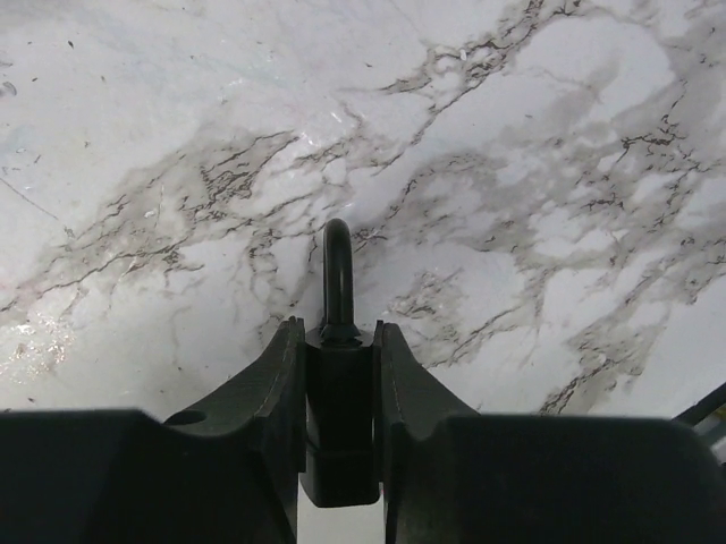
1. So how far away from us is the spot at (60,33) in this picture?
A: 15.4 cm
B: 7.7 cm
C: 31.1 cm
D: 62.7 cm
A
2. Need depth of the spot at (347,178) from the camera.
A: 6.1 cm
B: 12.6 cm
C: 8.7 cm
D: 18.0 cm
D
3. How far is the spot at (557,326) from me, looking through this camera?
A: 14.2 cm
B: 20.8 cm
B
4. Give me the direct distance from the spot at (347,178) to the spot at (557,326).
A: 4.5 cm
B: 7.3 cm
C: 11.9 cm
C
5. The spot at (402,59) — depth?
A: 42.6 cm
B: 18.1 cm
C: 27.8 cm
B
